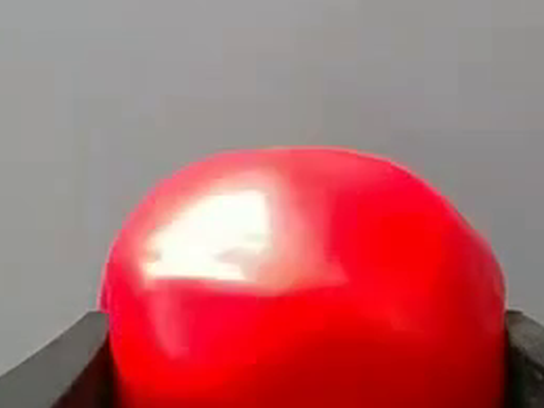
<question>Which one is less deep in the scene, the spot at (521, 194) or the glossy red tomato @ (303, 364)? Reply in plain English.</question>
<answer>The glossy red tomato @ (303, 364) is nearer the lens.</answer>
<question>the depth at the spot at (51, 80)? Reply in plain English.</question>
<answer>The depth is 25.0cm.</answer>
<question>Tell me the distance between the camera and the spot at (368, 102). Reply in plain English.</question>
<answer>Around 23.0cm.</answer>
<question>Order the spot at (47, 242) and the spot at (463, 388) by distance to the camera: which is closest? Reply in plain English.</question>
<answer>The closer one is the spot at (463, 388).</answer>
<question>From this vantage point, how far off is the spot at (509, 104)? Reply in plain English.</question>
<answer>Roughly 22.2cm.</answer>
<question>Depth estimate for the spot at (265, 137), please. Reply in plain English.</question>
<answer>Maybe 23.7cm.</answer>
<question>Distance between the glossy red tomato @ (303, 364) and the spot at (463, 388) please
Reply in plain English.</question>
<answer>Close to 2.2cm.</answer>
